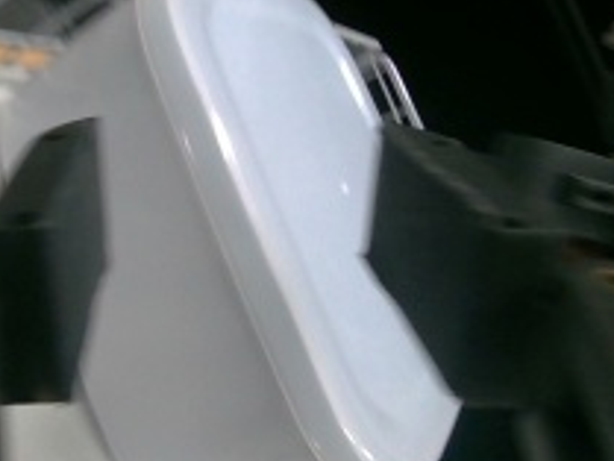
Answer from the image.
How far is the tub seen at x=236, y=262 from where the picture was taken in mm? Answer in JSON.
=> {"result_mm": 127}
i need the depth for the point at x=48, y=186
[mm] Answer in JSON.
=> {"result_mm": 85}
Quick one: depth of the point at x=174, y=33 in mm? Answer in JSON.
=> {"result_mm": 126}
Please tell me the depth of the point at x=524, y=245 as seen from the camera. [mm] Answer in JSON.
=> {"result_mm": 81}
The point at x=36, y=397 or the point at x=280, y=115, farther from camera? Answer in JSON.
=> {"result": "point at x=280, y=115"}
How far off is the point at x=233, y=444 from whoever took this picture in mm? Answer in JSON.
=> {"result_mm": 144}
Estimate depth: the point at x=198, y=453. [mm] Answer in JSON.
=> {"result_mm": 150}
